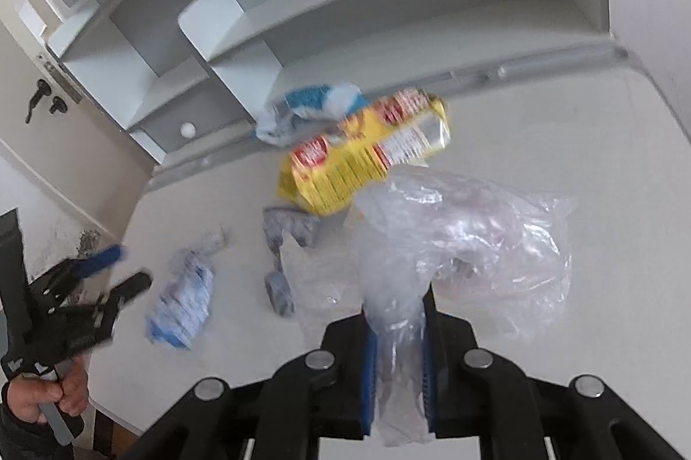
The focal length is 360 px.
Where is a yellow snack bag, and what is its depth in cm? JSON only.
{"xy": [404, 127], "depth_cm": 26.8}
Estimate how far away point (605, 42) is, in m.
0.326
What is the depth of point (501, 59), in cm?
36.6
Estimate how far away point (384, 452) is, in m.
0.194
